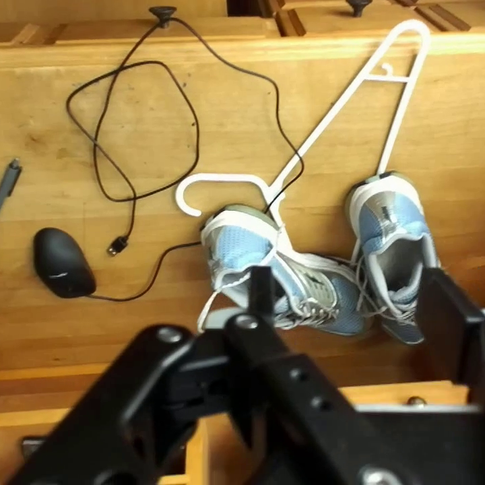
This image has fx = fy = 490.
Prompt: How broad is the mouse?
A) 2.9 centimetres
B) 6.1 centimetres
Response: B

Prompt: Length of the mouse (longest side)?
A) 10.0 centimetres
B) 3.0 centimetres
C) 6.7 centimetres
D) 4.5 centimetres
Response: A

